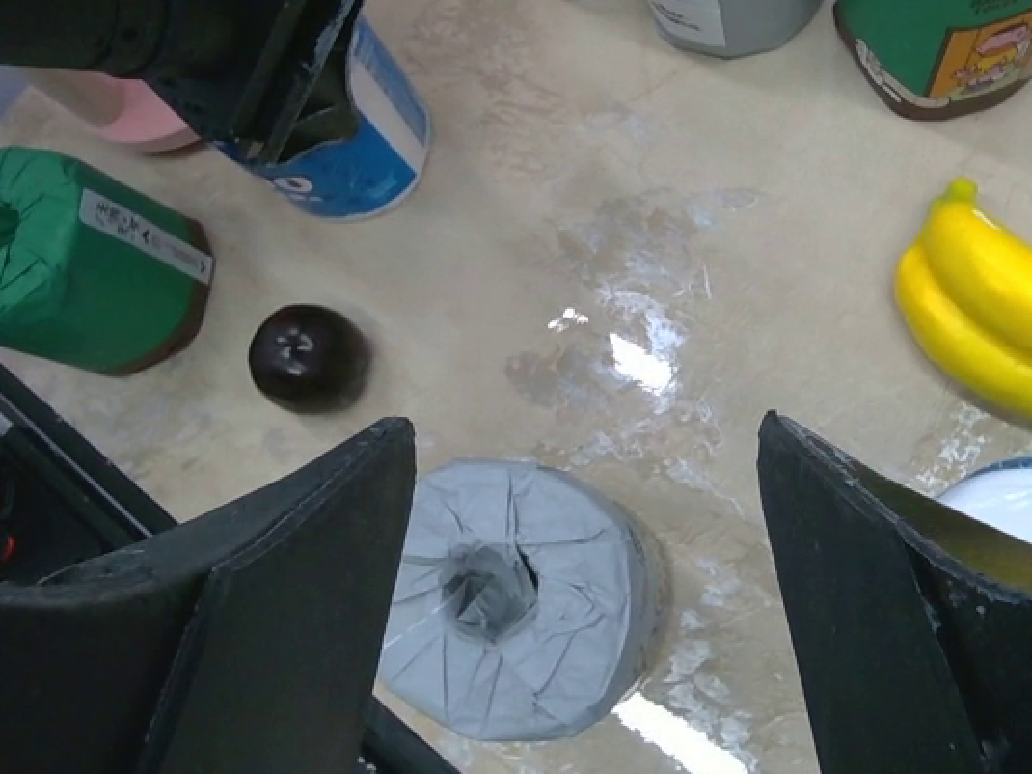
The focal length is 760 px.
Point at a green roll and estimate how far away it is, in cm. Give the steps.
Position in the image: (83, 273)
Opposite edges: (48, 359), (100, 173)
Apparent size = √((100 − 48)² + (359 − 173)²) = 193 px
Real size ≈ 11.1 cm
Distance = focal length × real size / apparent size = 760 × 11.1 / 193 = 43.7 cm
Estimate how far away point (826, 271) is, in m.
0.401
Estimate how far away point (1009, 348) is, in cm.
33.1
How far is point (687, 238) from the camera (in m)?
0.426
